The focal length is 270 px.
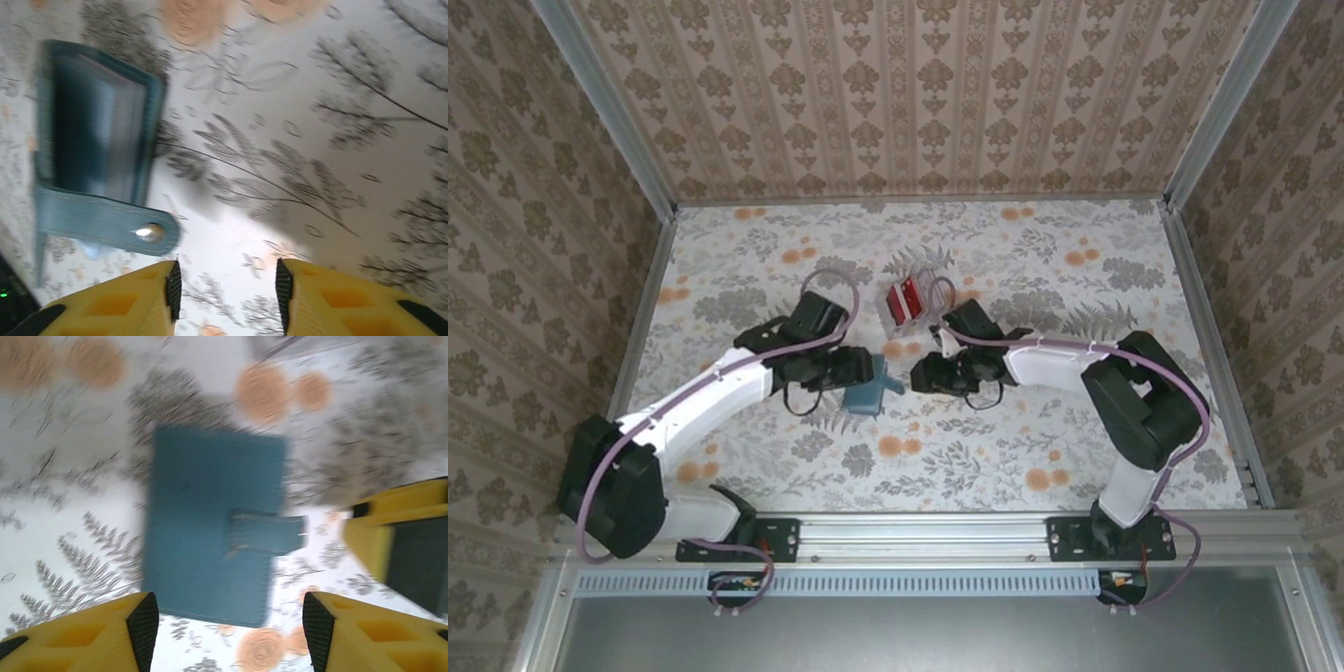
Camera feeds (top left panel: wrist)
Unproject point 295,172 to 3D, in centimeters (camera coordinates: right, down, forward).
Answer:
(2.5, 0.2, 9.7)

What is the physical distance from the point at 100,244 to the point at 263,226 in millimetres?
68

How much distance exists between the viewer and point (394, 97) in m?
0.076

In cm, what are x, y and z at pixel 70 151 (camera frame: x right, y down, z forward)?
(-7.1, -0.7, 12.5)

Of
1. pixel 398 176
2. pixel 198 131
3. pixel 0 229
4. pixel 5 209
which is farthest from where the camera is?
pixel 0 229

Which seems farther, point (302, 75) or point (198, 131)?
point (198, 131)

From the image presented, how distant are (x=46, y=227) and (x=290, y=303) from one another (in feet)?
0.319

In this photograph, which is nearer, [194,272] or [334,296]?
[334,296]

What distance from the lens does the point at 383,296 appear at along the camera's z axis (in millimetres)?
64

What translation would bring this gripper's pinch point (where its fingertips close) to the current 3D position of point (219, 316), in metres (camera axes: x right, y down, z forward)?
(-0.005, 0.039, 0.042)

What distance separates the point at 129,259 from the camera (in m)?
0.176

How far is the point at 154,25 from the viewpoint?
0.411 feet

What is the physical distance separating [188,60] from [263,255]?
8.8 centimetres

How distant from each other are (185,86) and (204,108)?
0.014m

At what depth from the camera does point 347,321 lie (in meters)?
0.057

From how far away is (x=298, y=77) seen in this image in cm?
9.0

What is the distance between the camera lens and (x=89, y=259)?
0.213 metres

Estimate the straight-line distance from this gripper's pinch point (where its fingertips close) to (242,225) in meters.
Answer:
0.026

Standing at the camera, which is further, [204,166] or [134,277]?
[204,166]

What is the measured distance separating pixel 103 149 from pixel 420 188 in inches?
4.65

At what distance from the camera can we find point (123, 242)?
11.3 cm

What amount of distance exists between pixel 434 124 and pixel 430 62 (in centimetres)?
1.6

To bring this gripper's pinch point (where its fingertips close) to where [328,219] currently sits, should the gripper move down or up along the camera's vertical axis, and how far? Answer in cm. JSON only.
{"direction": "up", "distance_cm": 1.8}

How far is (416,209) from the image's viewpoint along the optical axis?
0.077m

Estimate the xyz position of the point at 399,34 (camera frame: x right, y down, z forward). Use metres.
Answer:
(0.047, -0.036, 0.072)

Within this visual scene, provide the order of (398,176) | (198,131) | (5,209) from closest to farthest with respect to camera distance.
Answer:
(398,176) < (198,131) < (5,209)

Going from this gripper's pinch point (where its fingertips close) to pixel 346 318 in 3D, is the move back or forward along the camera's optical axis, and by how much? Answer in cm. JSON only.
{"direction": "back", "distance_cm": 3.6}
